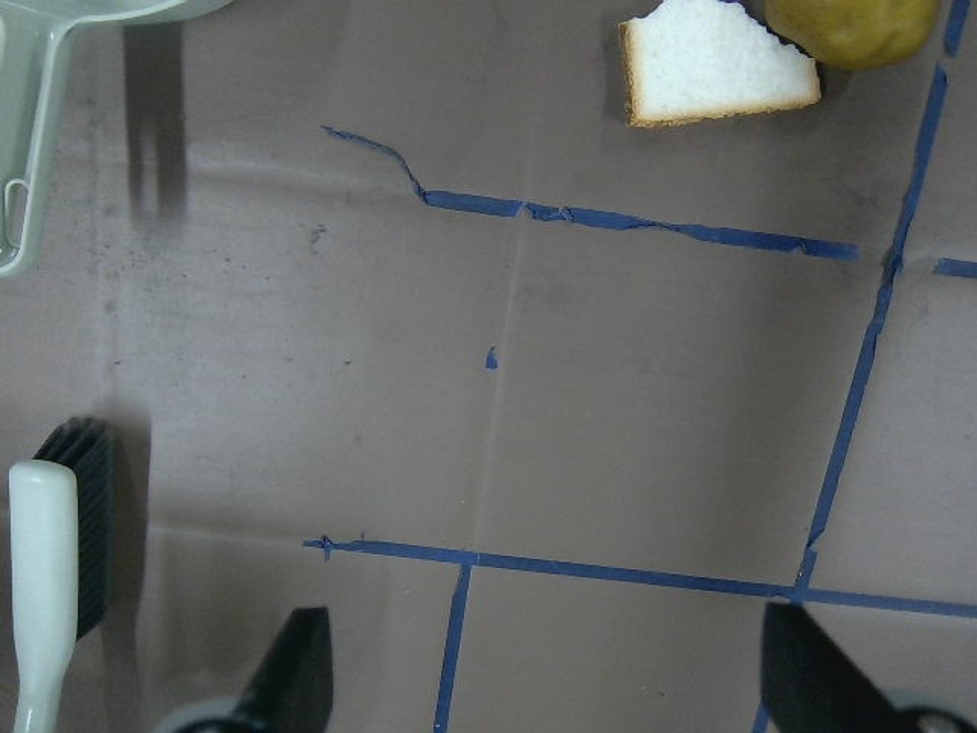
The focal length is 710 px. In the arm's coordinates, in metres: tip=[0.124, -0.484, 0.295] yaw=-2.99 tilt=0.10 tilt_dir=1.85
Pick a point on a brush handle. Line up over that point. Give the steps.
Brush handle: pixel (41, 487)
Spot straight below the gripper: (504, 360)
Gap right in the picture ~ -0.272 m
Gap up in the picture ~ -0.057 m
Picture right, in the arm's axes = (cos(yaw), sin(yaw)) = (cos(-2.99), sin(-2.99)) = (-0.989, -0.151)
Picture up, in the arm's axes = (-sin(yaw), cos(yaw)) = (0.151, -0.989)
Move = gap right * picture right + gap up * picture up = -0.272 * (-0.989, -0.151) + (-0.057) * (0.151, -0.989) = (0.260, 0.097) m
Goal = tip + move = (0.124, -0.484) + (0.260, 0.097) = (0.384, -0.387) m
Distance to move = sqrt(0.260**2 + 0.097**2) = 0.278 m
Lined up before moving (within 0.02 m)? 0.278 >= 0.02, so no
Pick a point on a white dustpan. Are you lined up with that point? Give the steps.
White dustpan: pixel (38, 29)
Spot straight below the gripper: (504, 360)
Gap right in the picture ~ -0.229 m
Gap up in the picture ~ 0.188 m
Picture right, in the arm's axes = (cos(yaw), sin(yaw)) = (cos(-2.99), sin(-2.99)) = (-0.989, -0.151)
Picture up, in the arm's axes = (-sin(yaw), cos(yaw)) = (0.151, -0.989)
Move = gap right * picture right + gap up * picture up = -0.229 * (-0.989, -0.151) + 0.188 * (0.151, -0.989) = (0.255, -0.151) m
Goal = tip + move = (0.124, -0.484) + (0.255, -0.151) = (0.379, -0.635) m
Distance to move = sqrt(0.255**2 + (-0.151)**2) = 0.296 m
Lined up (within 0.02 m)? 0.296 >= 0.02, so no
